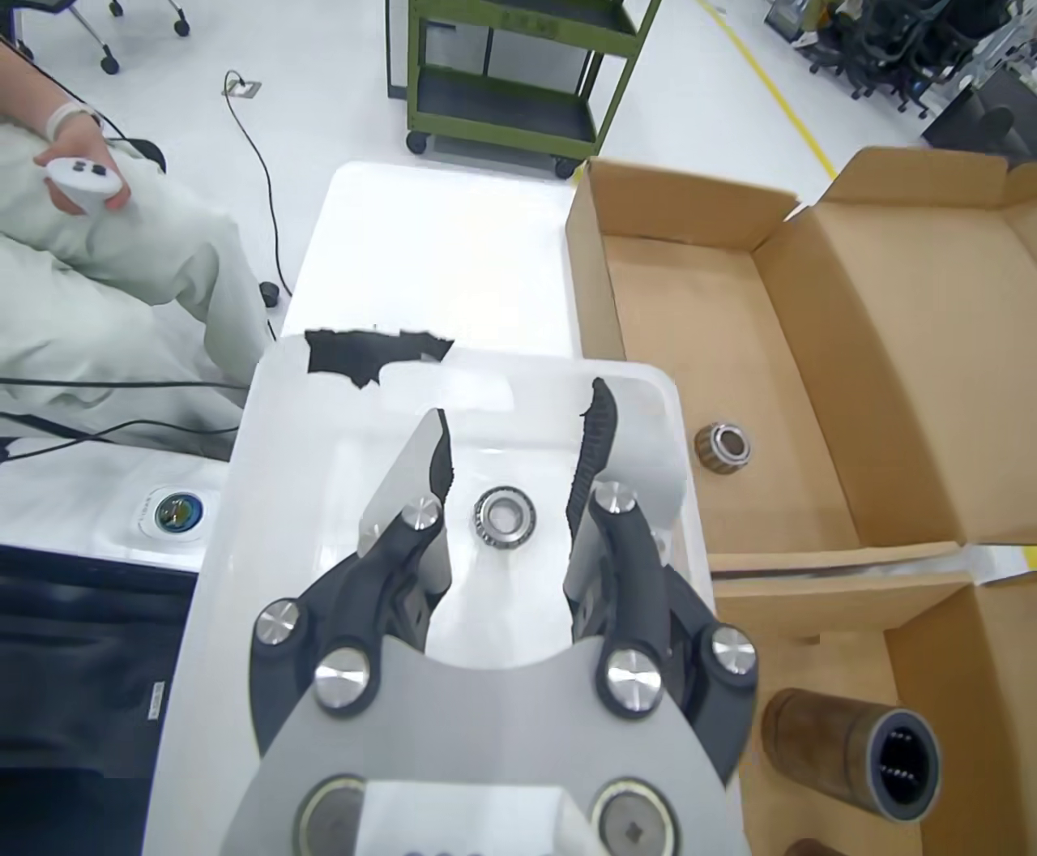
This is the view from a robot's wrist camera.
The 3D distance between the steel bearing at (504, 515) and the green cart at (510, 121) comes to 138.9 centimeters.
